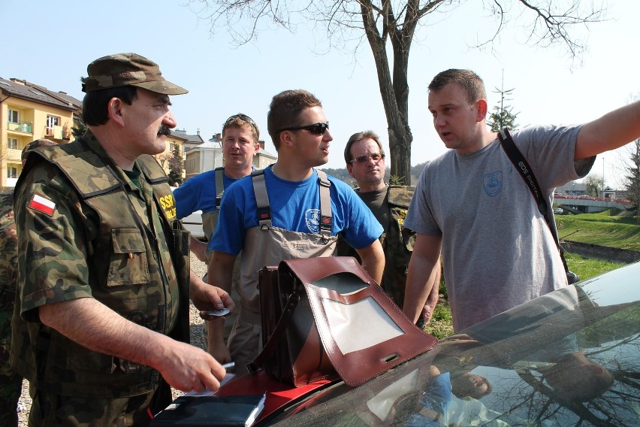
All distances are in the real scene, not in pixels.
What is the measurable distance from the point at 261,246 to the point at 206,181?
6.29 ft

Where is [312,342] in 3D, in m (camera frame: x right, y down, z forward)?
(-0.03, 0.45, 1.82)

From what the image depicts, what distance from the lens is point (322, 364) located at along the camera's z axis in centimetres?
183

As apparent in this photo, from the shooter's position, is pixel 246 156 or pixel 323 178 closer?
pixel 323 178

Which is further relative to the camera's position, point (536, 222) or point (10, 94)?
point (10, 94)

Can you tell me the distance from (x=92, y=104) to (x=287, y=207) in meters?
1.10

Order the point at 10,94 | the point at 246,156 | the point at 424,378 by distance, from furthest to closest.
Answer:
the point at 10,94
the point at 246,156
the point at 424,378

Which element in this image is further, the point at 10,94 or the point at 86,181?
the point at 10,94

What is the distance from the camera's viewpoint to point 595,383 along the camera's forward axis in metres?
1.26

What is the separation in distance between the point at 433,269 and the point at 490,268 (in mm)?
523

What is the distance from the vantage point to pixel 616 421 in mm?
1113

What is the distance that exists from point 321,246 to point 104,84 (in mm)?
1325

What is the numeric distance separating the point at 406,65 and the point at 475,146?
22.5ft

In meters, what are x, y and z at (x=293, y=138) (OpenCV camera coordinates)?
(-0.15, -0.42, 2.93)

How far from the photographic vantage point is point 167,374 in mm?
1677

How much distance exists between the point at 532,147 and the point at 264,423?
181 centimetres

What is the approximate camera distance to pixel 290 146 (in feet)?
9.63

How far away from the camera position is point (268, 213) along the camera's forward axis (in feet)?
9.10

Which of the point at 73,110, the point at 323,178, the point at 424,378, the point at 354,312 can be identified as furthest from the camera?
the point at 73,110

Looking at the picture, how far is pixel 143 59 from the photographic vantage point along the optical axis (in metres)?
2.25

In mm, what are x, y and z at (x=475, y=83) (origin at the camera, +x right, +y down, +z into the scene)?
(835, -699, 2781)

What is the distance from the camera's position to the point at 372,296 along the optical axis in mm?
2010

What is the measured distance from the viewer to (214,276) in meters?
2.88
